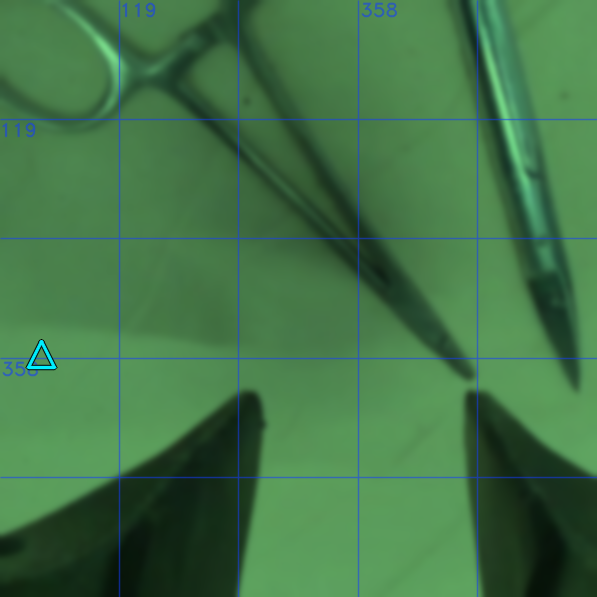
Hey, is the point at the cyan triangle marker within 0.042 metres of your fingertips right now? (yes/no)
No

